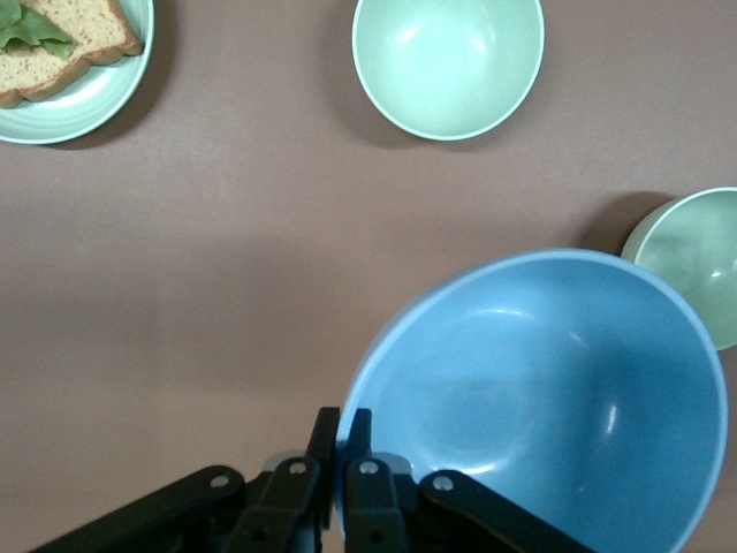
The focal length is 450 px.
Tell me the distance between the camera and point (709, 97).
=> Roughly 37.7 cm.
Point (251, 364) — depth?
=> Roughly 40.8 cm.
How far away from the viewer does point (226, 537) sit?
=> Roughly 10.7 cm.
Camera-to-point (324, 355) range?
=> Roughly 41.0 cm.
Compute the depth of point (241, 106) in camera coordinates.
=> Roughly 36.5 cm.
